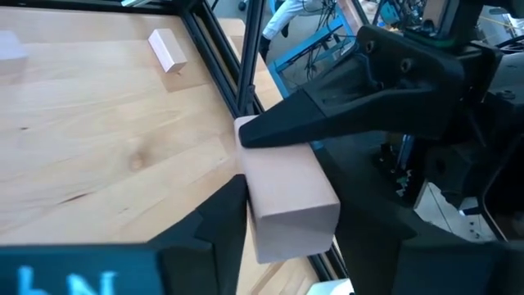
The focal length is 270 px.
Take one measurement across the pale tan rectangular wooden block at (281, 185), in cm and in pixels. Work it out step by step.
Actual span ≈ 2.9 cm
Opposite edges: (250, 191), (326, 177)
Span in pixels = √((326 − 250)² + (191 − 177)²) = 77 px
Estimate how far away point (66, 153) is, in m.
0.294
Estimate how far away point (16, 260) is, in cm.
3.4
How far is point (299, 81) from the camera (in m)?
1.983
